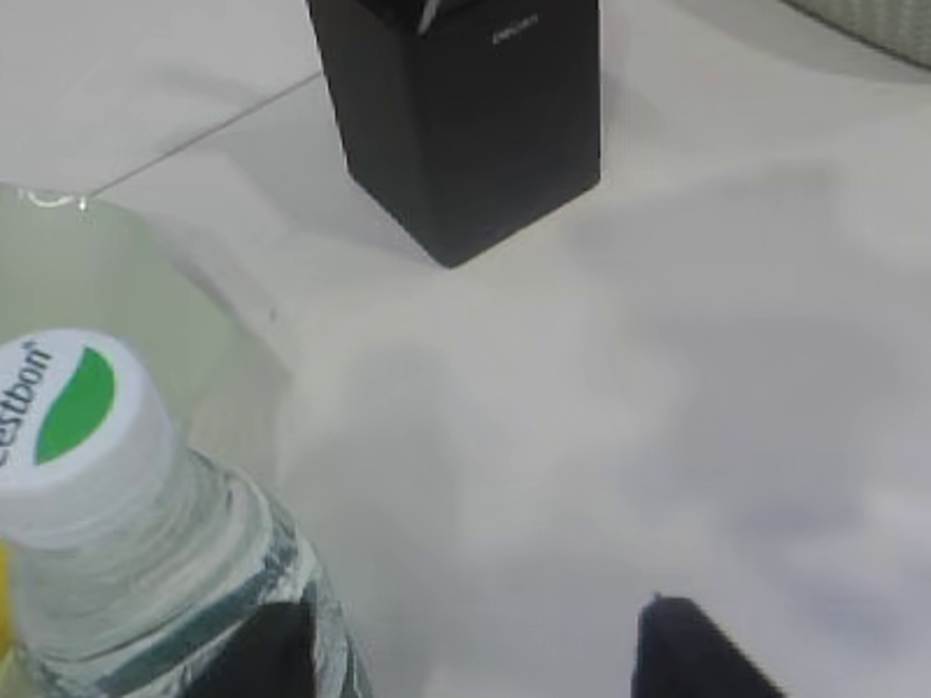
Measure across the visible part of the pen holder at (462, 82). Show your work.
Real size ≈ 10.2 cm
Edges: (327, 84), (596, 2)
Size in the image = sqrt((596 - 327)^2 + (84 - 2)^2) = 281 px
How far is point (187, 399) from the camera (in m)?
0.35
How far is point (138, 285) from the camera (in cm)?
37.3
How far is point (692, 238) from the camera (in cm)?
42.3
